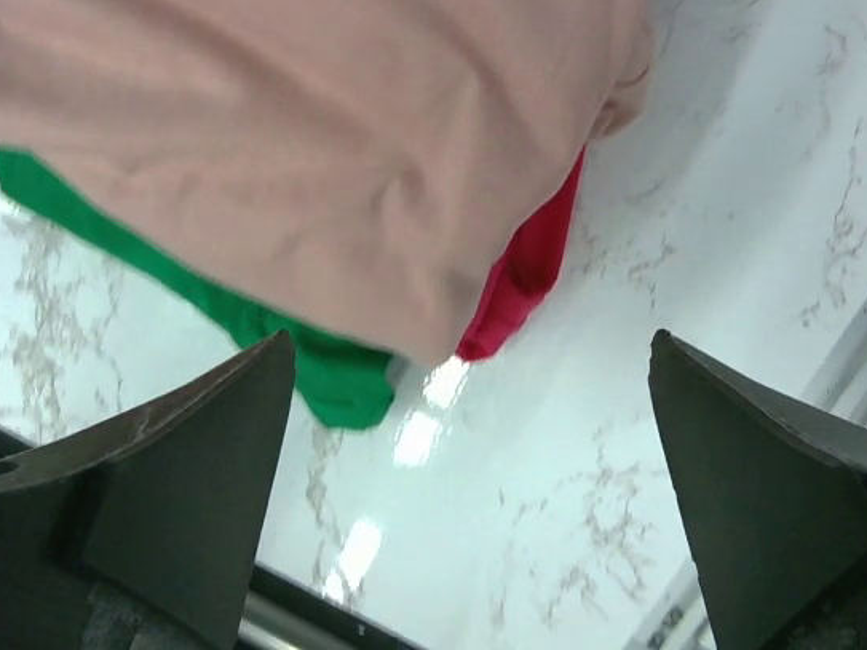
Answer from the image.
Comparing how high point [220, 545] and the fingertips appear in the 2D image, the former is lower.
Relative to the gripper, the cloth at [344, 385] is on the left.
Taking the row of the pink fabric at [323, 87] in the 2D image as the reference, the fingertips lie below it.
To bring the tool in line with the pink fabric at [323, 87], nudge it left.
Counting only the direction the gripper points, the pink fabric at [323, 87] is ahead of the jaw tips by 89 millimeters.
